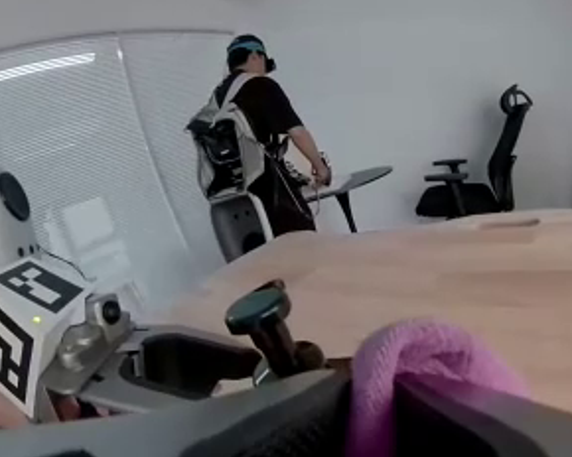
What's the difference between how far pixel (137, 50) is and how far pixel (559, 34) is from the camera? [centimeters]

105 cm

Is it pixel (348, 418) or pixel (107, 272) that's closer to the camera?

pixel (348, 418)

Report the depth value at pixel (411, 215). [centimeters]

225 cm

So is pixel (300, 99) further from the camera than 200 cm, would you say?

yes

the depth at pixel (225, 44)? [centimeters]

252 cm

